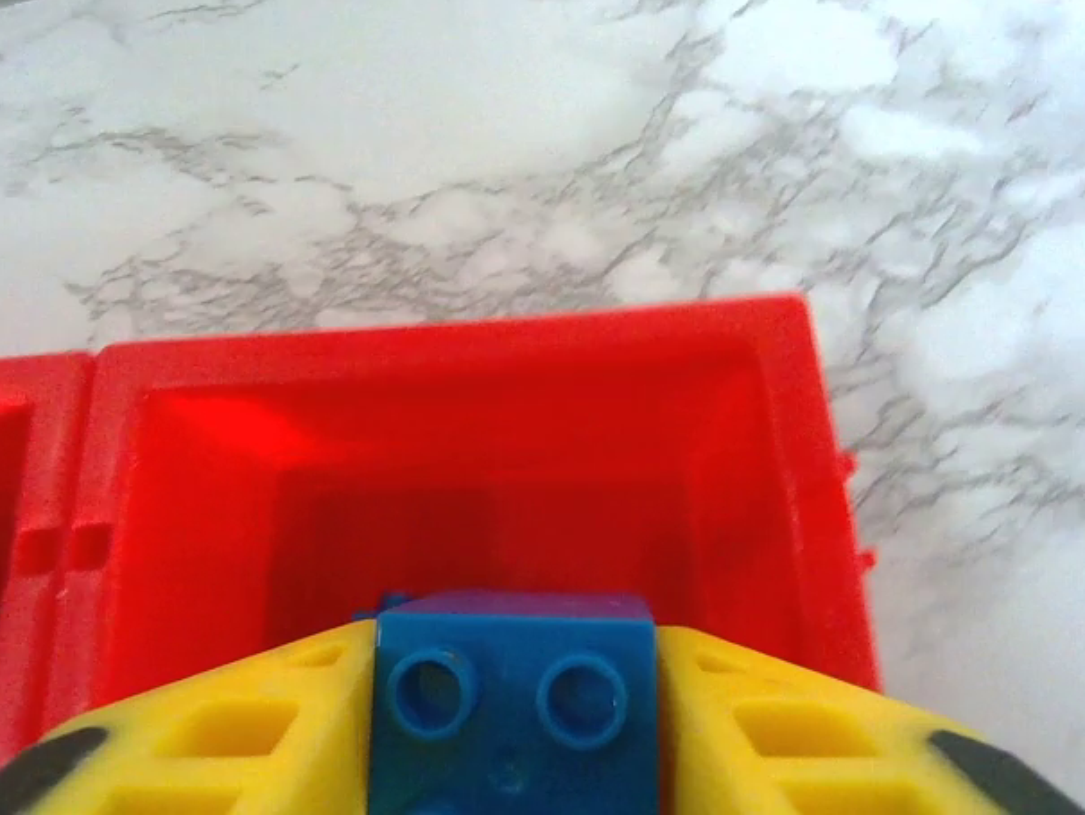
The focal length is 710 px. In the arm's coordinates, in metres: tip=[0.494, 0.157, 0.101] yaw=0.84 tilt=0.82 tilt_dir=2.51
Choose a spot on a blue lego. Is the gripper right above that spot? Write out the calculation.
Blue lego: at (513, 697)
Where the gripper would land: (520, 662)
Offset right in the picture ≈ 0.001 m
Offset up in the picture ≈ -0.004 m
Picture right, in the arm's axes = (cos(yaw), sin(yaw)) = (cos(0.84), sin(0.84)) = (0.667, 0.745)
Picture up, in the arm's axes = (-sin(yaw), cos(yaw)) = (-0.745, 0.667)
Move = offset right × picture right + offset up × picture up = 0.001 × (0.667, 0.745) + (-0.004) × (-0.745, 0.667) = (0.004, -0.002) m
Goal = tip + move = (0.494, 0.157) + (0.004, -0.002) = (0.498, 0.155) m
Length of the move = √(0.004² + (-0.002)²) = 0.004 m
Lined up (within 0.02 m)? 0.004 < 0.02, so yes
